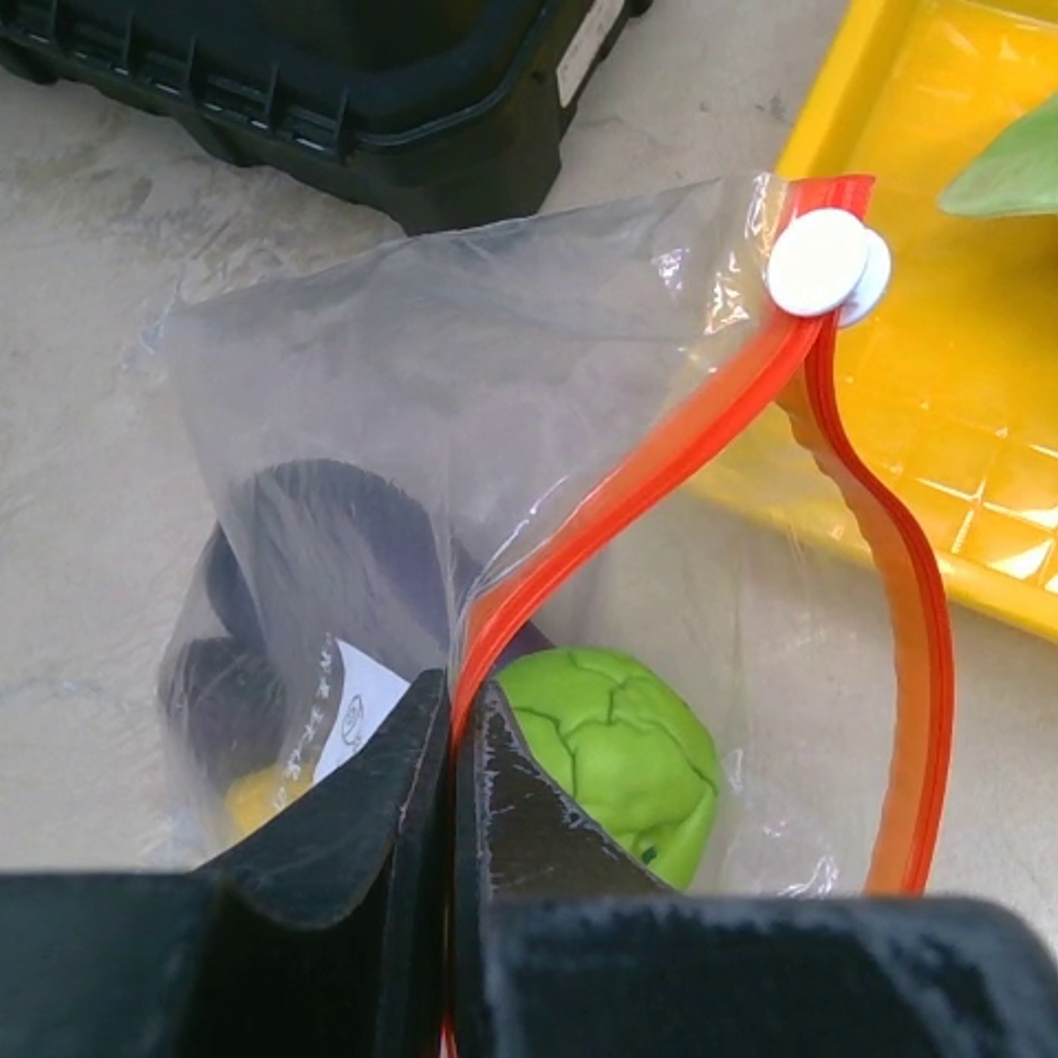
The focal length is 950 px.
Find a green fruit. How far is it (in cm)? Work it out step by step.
Position in the image: (618, 739)
Opposite edges: (533, 654), (709, 830)
Size in pixels = √((709 - 533)² + (830 - 654)²) = 249 px
Real size ≈ 6.3 cm
Distance = focal length × real size / size in pixels = 950 × 6.3 / 249 = 24.0 cm
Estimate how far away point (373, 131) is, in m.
0.28
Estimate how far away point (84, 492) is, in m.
0.40
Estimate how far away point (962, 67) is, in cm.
36.0
